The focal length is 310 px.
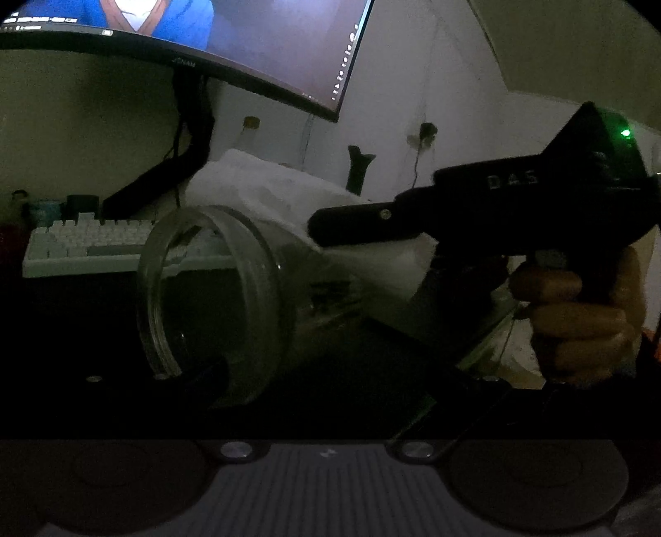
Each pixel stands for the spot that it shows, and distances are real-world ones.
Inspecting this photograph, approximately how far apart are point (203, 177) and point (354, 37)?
477mm

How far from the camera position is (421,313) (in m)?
0.355

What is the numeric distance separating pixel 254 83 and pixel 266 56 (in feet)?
0.156

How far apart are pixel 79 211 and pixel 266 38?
0.369 metres

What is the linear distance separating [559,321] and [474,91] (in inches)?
67.39

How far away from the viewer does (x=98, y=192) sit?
0.438m

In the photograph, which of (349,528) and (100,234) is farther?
(100,234)

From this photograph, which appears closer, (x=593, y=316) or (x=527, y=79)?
(x=593, y=316)

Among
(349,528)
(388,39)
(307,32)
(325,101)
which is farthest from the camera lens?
(388,39)

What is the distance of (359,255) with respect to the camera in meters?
0.147

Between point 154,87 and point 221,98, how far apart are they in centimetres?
15.4

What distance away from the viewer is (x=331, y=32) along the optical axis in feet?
1.293

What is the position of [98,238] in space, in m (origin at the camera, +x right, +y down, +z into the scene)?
(-0.259, -0.052, 0.277)

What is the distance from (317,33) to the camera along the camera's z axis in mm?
379

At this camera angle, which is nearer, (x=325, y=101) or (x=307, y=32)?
(x=307, y=32)

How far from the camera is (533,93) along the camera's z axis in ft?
5.027

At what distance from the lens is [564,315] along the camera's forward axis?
0.121 m

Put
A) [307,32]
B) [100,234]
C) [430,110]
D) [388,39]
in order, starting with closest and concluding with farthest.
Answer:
[100,234], [307,32], [388,39], [430,110]

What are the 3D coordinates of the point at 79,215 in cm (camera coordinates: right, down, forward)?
(-35.9, -10.1, 33.3)

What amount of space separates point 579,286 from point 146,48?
44.4 centimetres

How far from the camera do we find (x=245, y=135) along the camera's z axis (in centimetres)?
50.5

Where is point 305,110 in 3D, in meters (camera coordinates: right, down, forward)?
(-0.038, -0.284, 0.447)

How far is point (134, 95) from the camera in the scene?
1.350 feet
